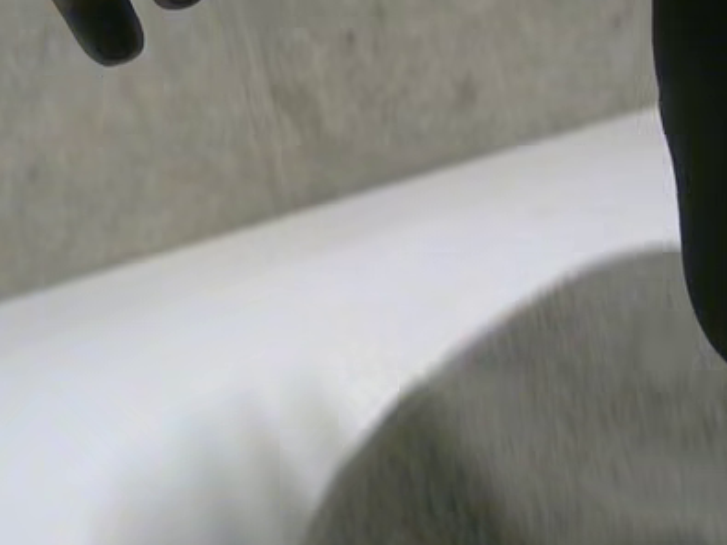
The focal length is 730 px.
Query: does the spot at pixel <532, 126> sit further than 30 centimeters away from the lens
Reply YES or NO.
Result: YES
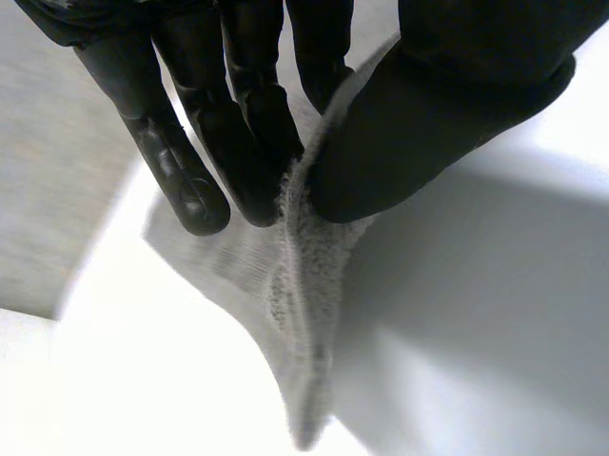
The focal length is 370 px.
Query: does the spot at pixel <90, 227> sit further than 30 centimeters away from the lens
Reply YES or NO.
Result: YES
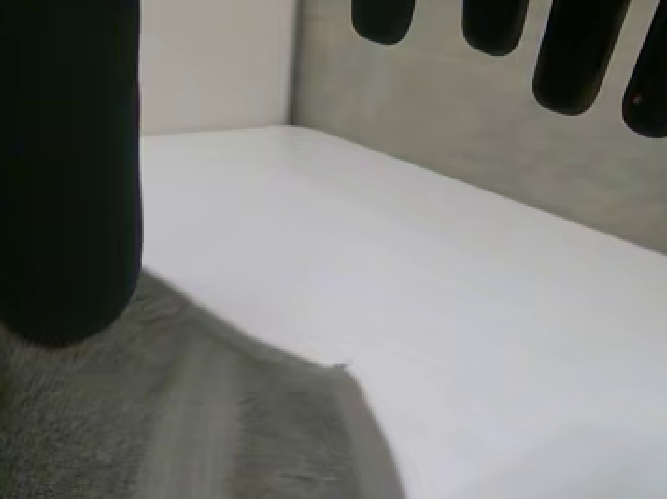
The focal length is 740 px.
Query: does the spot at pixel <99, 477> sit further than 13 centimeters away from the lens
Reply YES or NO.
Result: YES
